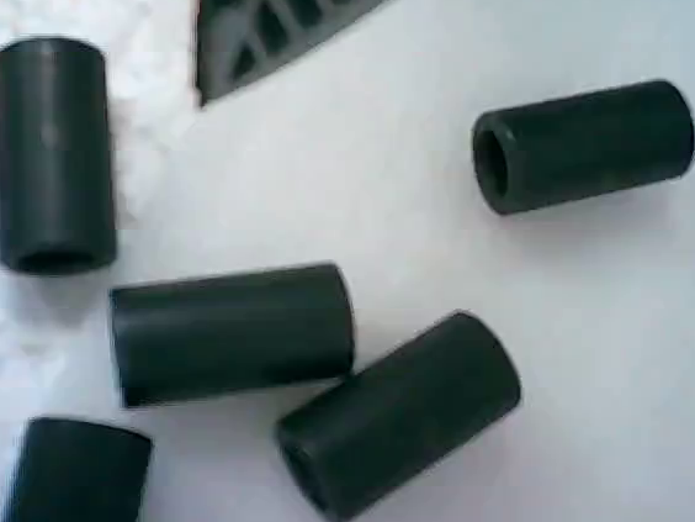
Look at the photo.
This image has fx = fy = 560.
farther from camera: the point at x=561, y=140 or the point at x=301, y=110?
=> The point at x=301, y=110 is the more distant one.
How far is the point at x=54, y=30 located from the point at x=515, y=346?
=> Estimated: 8.2 inches.
From where the camera is, is the point at x=576, y=156 the more distant one compared to the point at x=468, y=99? Yes or no?
=> No.
Check whether the distance from the camera to the point at x=515, y=346 exceeds 20 inches. Yes or no?
=> No.
The point at x=54, y=30 is how far from the camera?
=> That's 7.9 inches.
